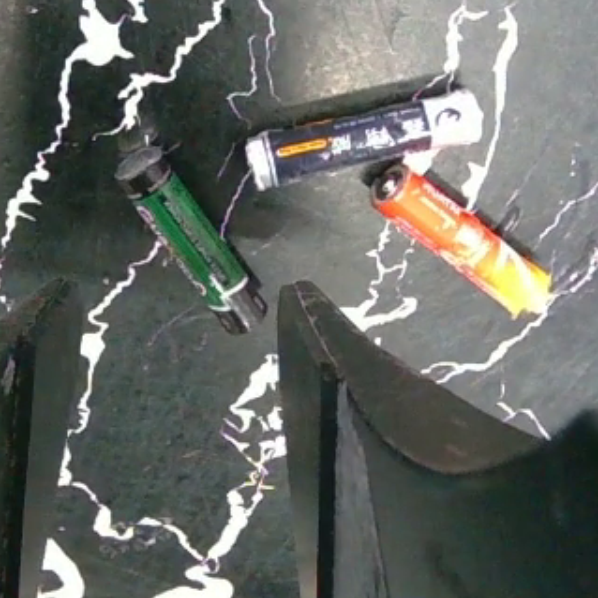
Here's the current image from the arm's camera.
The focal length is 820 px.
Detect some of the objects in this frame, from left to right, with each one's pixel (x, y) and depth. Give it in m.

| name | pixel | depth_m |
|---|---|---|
| green battery | [165, 205] | 0.155 |
| black and white battery | [278, 158] | 0.147 |
| orange battery | [402, 194] | 0.151 |

